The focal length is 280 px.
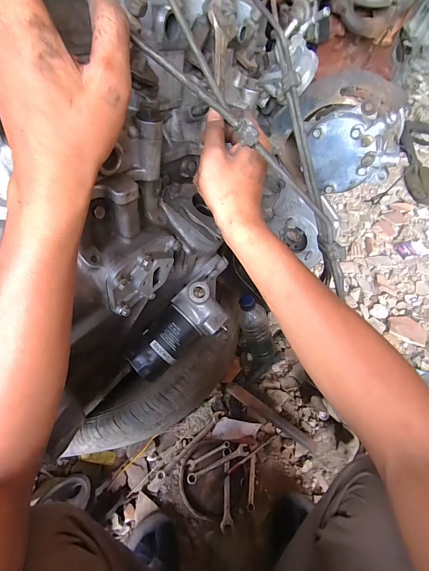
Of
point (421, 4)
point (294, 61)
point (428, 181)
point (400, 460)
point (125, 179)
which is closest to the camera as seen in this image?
point (400, 460)

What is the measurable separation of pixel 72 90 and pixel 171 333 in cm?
33.8

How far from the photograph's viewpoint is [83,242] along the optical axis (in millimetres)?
305

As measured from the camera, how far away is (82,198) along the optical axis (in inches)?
7.52

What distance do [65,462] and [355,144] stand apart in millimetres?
789

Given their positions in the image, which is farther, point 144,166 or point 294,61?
point 294,61

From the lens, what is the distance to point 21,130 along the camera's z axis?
168 millimetres

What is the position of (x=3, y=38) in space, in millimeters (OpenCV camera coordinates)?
(-109, -128, 146)

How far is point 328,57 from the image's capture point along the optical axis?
111.9 cm

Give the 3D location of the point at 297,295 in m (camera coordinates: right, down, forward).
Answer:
(0.077, 0.009, 0.262)

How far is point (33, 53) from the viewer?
148mm

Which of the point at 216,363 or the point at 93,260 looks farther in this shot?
the point at 216,363

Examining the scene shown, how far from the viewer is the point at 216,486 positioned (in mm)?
572

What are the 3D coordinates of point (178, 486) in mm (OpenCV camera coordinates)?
(-74, 412, 574)

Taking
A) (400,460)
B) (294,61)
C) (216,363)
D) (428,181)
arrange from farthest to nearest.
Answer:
1. (428,181)
2. (216,363)
3. (294,61)
4. (400,460)

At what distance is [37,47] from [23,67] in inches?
0.50

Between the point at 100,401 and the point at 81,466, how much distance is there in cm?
18.0

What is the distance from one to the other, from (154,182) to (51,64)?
0.620 ft

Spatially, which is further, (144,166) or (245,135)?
(144,166)

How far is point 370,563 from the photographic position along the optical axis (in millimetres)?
234

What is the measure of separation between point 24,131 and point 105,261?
0.532 ft

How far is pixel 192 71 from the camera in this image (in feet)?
1.155

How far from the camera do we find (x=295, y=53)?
16.21 inches
